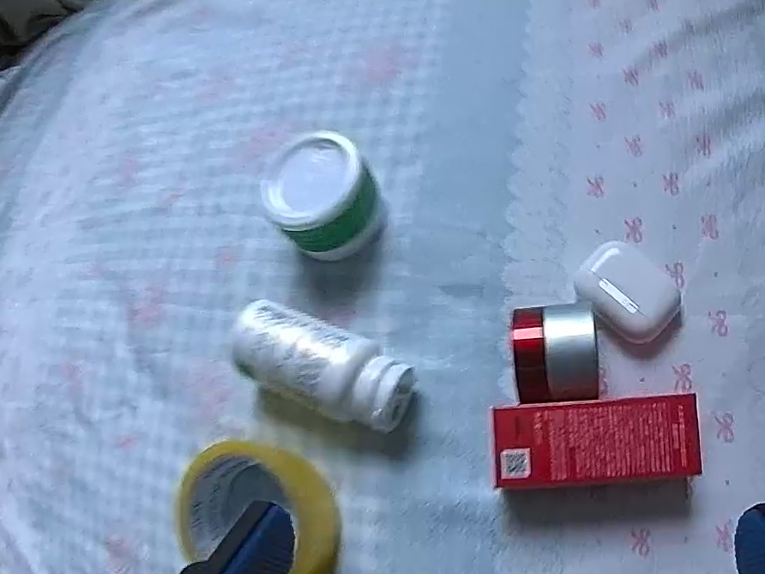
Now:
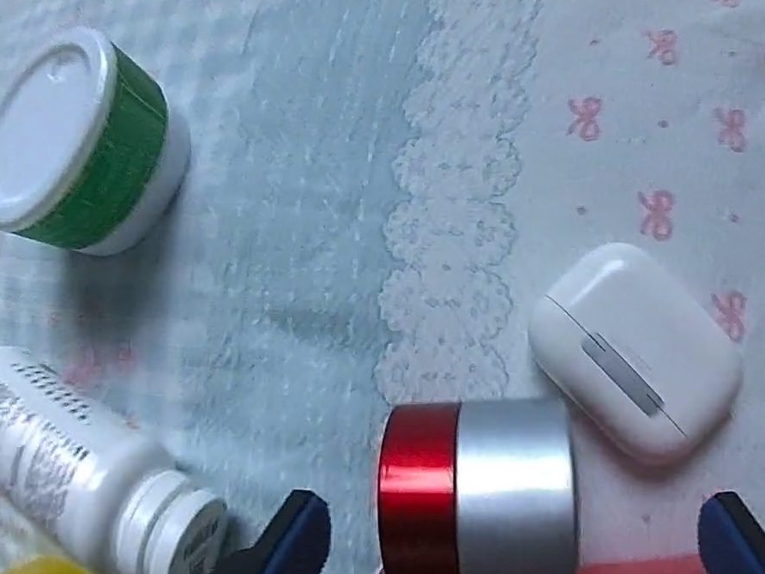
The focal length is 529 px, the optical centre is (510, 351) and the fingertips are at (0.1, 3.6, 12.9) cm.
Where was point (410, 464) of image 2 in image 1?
[523, 326]
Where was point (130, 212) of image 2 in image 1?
[358, 234]
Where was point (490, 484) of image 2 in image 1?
[560, 335]
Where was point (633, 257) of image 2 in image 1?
[623, 247]
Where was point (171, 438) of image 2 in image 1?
[382, 348]
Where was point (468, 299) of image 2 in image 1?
[545, 274]
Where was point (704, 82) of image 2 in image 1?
[656, 161]
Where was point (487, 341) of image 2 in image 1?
[555, 293]
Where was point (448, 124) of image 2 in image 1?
[529, 193]
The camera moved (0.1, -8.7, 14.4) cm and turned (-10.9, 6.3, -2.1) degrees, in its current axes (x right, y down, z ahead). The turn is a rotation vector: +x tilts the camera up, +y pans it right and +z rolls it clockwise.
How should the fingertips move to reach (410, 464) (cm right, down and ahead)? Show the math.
Same point in image 1: (523, 326)
Lens distortion: small
With the camera's turn undone = (523, 326) rotated by (10.9, -6.3, 2.1) degrees = (467, 222)
Shift in y = 222 − 464 = -242 px
Pixels from centre = 222 − 351 = -129 px
Depth = (focal length × move down − pixels from centre × move ahead) ÷ shift = (529 × (-8.7) − (-129) × 14.4) ÷ (-242) = (-4602.3 − (-1857.6)) ÷ (-242) = -2744.7 ÷ (-242) = 11.3 cm
Right of the camera = (x − centre x) × depth ÷ focal length = (410 − 510) × 11.3 ÷ 529 = -2.1 cm
Down from the camera = (y − centre y) × depth ÷ focal length = (464 − 351) × 11.3 ÷ 529 = 2.4 cm
Offset = (right, down, depth) − fingertips = (-2.1, 2.4, 11.3) − (0.1, 3.6, 12.9) = (-2.2, -1.2, -1.6) cm
Between the fingers? maybe
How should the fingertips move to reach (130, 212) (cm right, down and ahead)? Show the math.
Same point in image 1: (358, 234)
Lens distortion: too large to triangulate
Estimated depth ≈ 13.3 cm
Right of the camera ≈ -12.2 cm
Down from the camera ≈ -4.5 cm
Offset = (right, down, depth) − fingertips = (-12.2, -4.5, 13.3) − (0.1, 3.6, 12.9) = (-12.3, -8.1, 0.4) cm
Between the fingers? no
